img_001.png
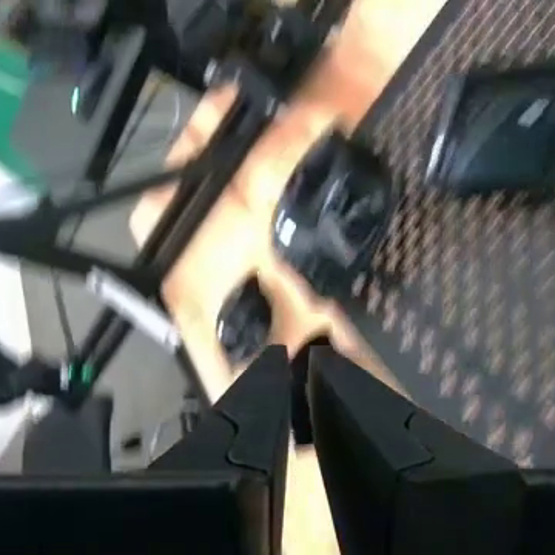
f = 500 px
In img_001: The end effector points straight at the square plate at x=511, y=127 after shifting 11.1cm to the right and 4.0cm up.
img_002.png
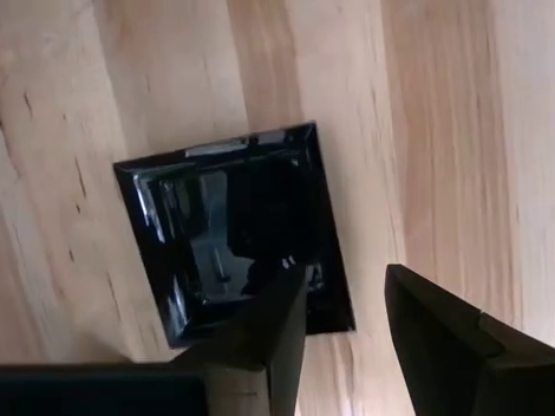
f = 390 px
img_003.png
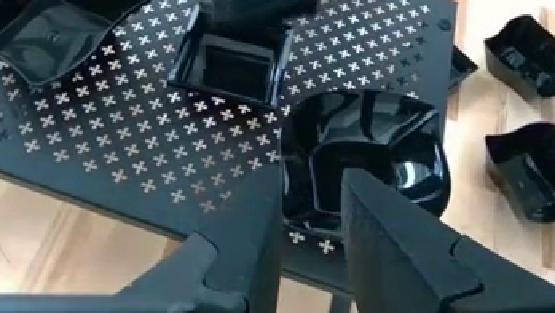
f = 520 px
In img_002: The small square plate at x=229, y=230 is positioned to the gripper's left.
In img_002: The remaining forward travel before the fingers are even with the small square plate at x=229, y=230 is 2.0cm.
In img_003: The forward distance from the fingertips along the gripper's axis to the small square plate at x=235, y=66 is 19.6cm.
